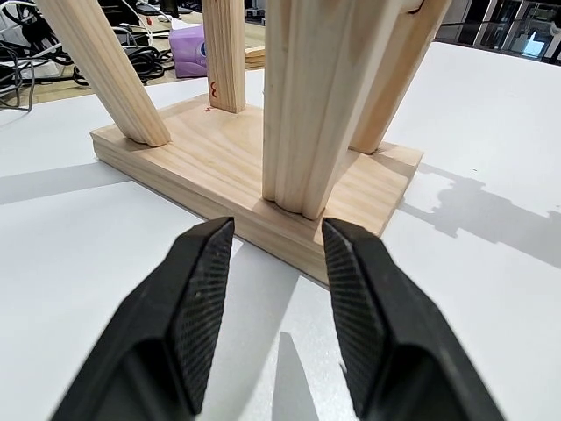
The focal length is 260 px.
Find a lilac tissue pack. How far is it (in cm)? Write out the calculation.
Location: (186, 39)
Edges: (185, 28), (190, 76)
Size in pixels = √((190 - 185)² + (76 - 28)²) = 48 px
Physical size ≈ 7.8 cm
Distance = focal length × physical size / size in pixels = 260 × 7.8 / 48 = 42.2 cm
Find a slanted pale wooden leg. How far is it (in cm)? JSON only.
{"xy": [79, 22], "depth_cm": 15.2}
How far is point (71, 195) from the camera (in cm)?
20.3
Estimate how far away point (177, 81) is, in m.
0.45
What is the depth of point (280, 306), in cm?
13.9
